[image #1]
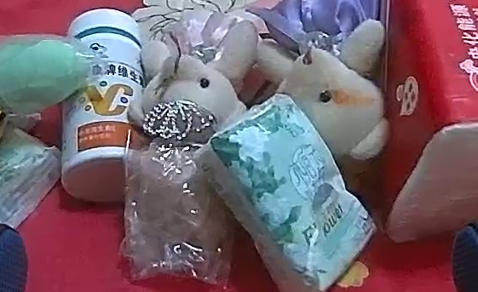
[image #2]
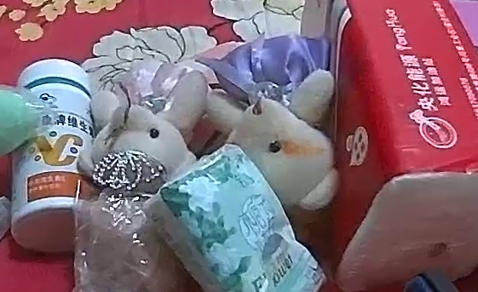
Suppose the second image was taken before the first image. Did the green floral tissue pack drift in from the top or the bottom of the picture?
the bottom
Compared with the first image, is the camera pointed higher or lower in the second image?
higher
